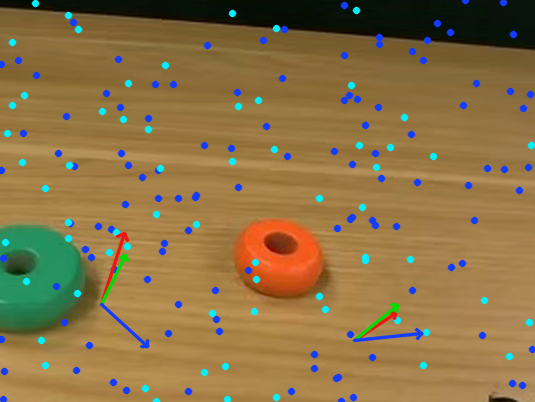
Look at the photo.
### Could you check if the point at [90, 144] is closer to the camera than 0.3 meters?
no

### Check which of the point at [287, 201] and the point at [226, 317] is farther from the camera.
Farther: the point at [287, 201]

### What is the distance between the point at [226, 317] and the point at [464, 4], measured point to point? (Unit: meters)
It comes to 0.546 meters.

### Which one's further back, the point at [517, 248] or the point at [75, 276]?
the point at [517, 248]

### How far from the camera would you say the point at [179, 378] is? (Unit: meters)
That's 0.281 meters.

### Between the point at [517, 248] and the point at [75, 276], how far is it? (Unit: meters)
Around 0.252 meters, point to point.

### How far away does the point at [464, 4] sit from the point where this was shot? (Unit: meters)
The camera is 0.738 meters from the point at [464, 4].

